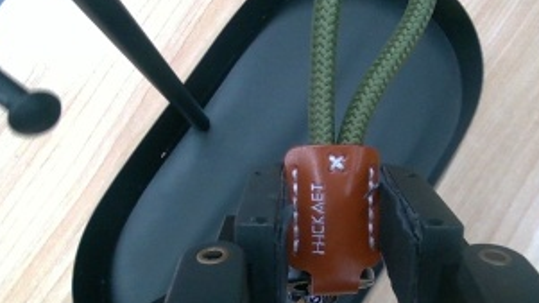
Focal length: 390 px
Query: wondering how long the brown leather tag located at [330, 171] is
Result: ~36 mm
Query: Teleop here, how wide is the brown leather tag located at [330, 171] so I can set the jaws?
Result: ~21 mm
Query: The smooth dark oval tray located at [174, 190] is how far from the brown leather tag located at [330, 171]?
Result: ~184 mm
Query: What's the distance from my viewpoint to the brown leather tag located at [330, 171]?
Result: ~91 mm
